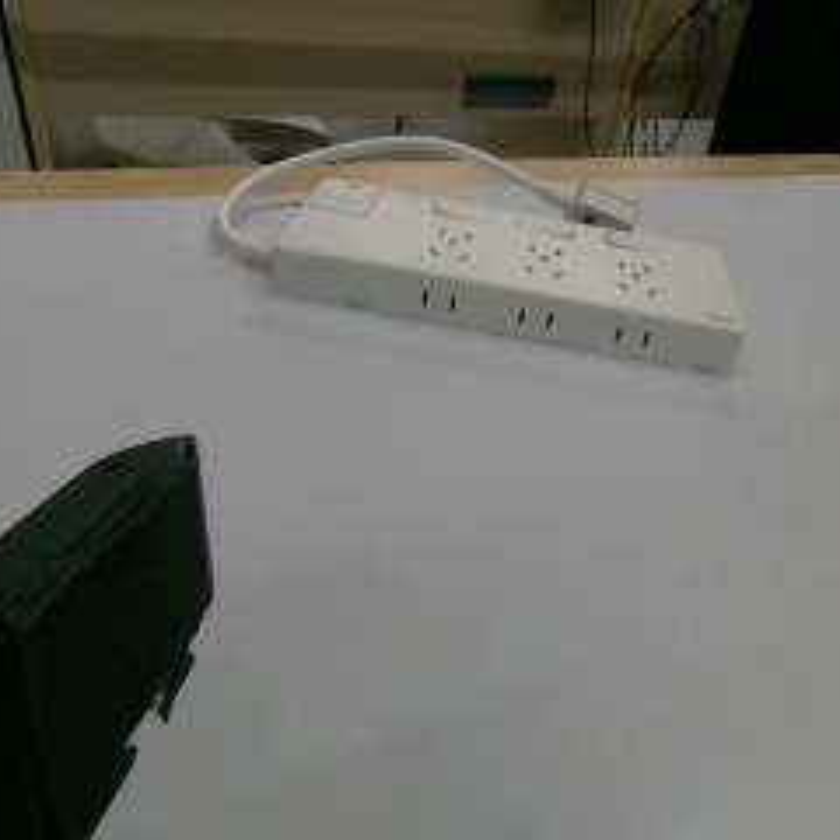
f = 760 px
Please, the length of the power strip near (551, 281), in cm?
21 centimeters

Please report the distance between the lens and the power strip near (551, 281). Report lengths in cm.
34 centimeters

